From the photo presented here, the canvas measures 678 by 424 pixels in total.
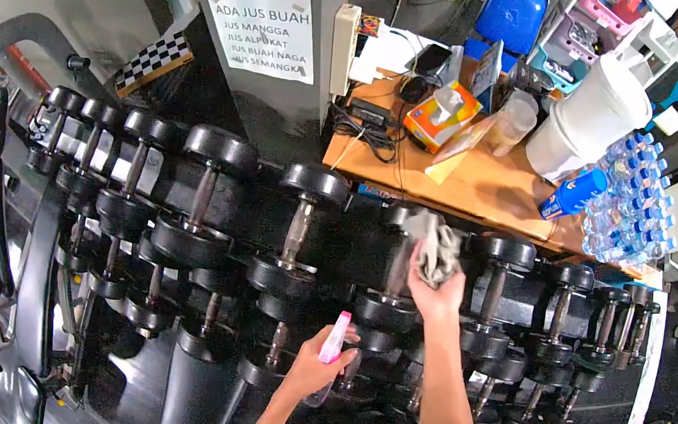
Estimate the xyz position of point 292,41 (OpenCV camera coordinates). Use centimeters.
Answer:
(-8.9, -31.4, 50.8)

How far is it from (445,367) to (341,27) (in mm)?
631

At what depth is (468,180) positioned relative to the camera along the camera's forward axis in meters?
0.763

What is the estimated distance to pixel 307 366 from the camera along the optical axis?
410 mm

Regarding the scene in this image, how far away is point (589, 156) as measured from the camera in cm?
61.9

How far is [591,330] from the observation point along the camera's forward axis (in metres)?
0.589

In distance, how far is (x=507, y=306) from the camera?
2.026 ft

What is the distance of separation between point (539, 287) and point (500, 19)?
1.425 m

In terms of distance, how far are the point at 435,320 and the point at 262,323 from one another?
0.571 metres

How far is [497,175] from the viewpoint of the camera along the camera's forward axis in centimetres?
76.6

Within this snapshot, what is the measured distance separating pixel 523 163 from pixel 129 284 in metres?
1.333

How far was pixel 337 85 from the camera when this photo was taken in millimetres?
707

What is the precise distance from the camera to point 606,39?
1.015m

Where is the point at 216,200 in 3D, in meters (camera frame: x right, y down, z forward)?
(-0.272, -0.024, 0.652)

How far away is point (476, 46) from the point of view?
1.468 meters

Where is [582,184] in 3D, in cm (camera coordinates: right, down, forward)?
(57.8, -6.3, 57.1)

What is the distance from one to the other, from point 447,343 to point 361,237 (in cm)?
30.4
